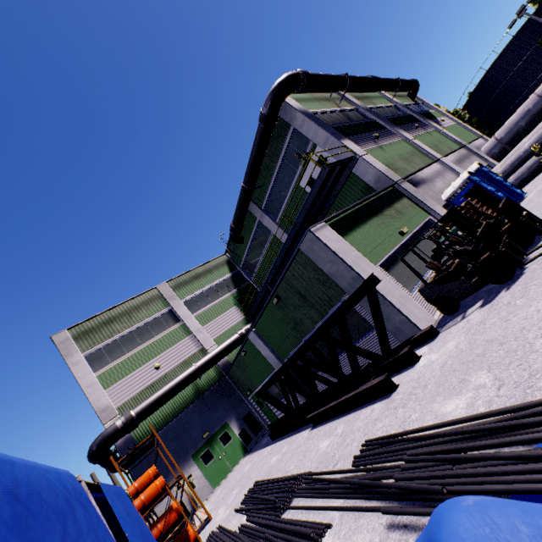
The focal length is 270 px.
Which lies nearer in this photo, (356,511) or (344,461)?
(356,511)

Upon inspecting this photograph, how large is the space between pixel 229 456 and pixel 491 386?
1894 centimetres

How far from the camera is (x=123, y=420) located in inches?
653

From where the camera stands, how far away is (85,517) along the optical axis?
2.52 m

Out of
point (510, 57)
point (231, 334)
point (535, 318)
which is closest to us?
point (535, 318)

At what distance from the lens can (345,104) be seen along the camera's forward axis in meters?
21.3

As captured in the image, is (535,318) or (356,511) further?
(535,318)

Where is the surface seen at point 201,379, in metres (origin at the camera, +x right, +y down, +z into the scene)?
(-5.37, 8.36, 20.81)

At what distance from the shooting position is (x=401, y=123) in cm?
2316

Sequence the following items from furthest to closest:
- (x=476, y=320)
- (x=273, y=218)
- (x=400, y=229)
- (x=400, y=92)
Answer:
1. (x=400, y=92)
2. (x=273, y=218)
3. (x=400, y=229)
4. (x=476, y=320)

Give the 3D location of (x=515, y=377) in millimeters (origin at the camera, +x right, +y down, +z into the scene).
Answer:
(3457, 1504, 3834)

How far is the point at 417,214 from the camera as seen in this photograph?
531 inches

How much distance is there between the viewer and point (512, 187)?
14219 millimetres

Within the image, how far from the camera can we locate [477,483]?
2773 millimetres

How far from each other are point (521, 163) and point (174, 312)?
26.7 metres

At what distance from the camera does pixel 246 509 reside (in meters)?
8.56

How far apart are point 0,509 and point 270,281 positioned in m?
19.4

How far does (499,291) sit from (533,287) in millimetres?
1254

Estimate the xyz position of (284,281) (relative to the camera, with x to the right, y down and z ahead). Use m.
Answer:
(0.59, 0.47, 12.09)

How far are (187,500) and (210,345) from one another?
9826 mm

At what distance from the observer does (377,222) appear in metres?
11.9

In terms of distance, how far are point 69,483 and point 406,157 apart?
21.5m

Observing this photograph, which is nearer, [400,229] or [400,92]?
[400,229]
